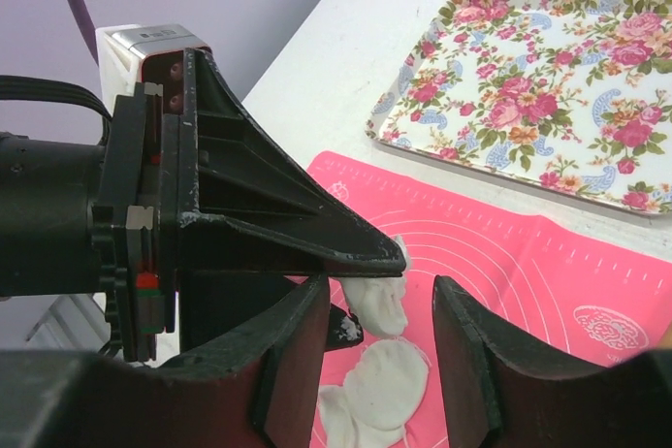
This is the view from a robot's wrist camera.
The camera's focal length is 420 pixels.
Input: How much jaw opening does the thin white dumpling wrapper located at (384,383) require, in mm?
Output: 58
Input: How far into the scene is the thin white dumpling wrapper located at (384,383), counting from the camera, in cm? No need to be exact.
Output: 32
